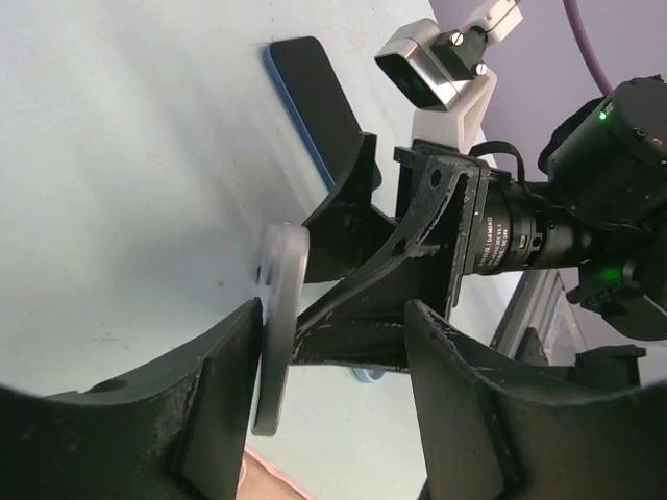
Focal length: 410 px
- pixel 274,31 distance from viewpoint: 33.7 centimeters
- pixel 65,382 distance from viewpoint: 18.6 centimeters
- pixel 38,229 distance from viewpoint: 19.1 centimeters
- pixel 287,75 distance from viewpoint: 32.5 centimeters
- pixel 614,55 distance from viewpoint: 55.9 centimeters
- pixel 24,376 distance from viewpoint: 17.6 centimeters
